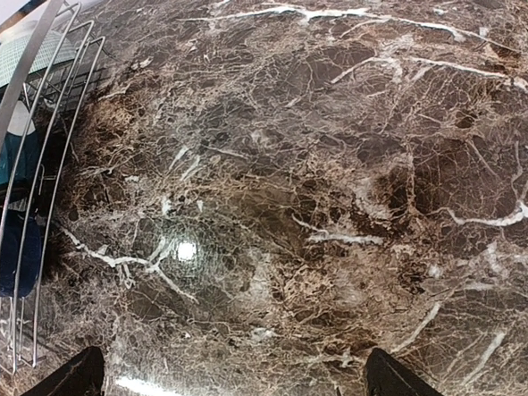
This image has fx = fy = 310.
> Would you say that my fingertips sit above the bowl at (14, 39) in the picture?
No.
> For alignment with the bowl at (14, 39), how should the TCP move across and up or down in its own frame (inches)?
8.2 inches to the left, then 5.9 inches up.
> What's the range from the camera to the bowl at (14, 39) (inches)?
About 8.1 inches.
